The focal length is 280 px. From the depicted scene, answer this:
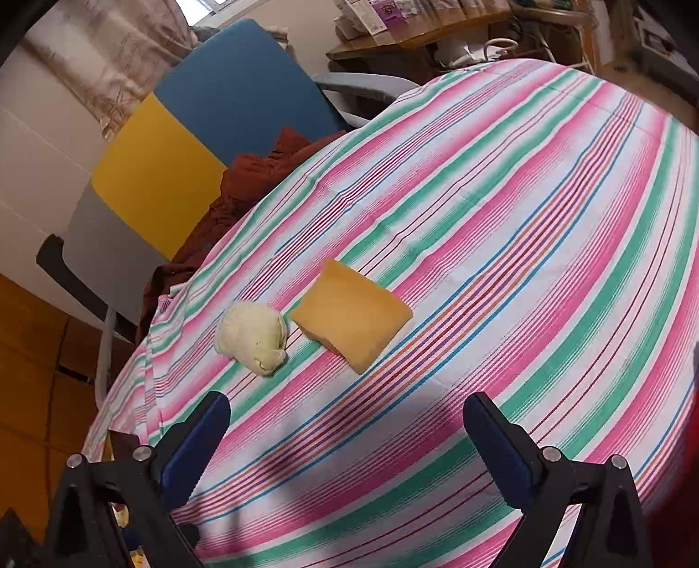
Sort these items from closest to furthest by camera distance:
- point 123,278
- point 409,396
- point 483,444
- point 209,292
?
point 483,444, point 409,396, point 209,292, point 123,278

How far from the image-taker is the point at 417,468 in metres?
0.14

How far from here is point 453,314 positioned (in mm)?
179

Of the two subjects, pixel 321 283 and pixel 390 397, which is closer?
pixel 390 397

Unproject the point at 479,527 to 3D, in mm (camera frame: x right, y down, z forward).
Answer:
(75, 134, 100)

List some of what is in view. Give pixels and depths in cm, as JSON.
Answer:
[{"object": "sock", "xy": [252, 335], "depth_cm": 21.2}, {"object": "worktop", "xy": [528, 246], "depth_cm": 17.2}, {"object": "sponge", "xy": [351, 314], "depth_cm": 18.1}]

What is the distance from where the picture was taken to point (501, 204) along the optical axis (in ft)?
0.65

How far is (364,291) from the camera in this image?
0.617ft

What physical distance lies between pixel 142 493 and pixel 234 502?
202 millimetres

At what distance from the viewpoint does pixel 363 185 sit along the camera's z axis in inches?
11.38

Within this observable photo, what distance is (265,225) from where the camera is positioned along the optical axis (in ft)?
1.13

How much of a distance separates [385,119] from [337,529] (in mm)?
432

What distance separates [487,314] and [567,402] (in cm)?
7.9

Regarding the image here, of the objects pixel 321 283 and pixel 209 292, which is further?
pixel 209 292

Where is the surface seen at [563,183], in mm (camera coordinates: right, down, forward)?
(181, -91, 177)

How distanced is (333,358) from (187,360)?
0.714 ft

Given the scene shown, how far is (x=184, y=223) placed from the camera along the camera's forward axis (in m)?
0.79

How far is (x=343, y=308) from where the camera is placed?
0.18m
